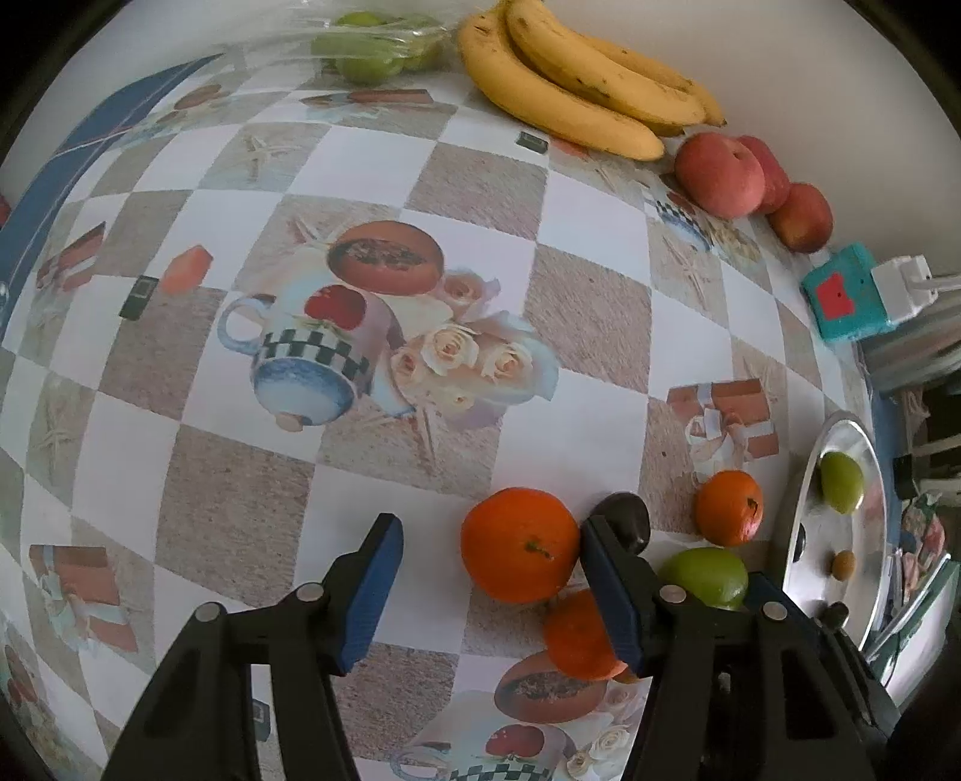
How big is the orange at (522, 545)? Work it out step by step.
Physical size ≈ 3.9 cm
Opposite edges: (460, 545), (578, 545)
Size in pixels = 578 - 460 = 118 px
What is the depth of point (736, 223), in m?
0.232
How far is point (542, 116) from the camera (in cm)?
17.9
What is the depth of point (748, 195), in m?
0.182
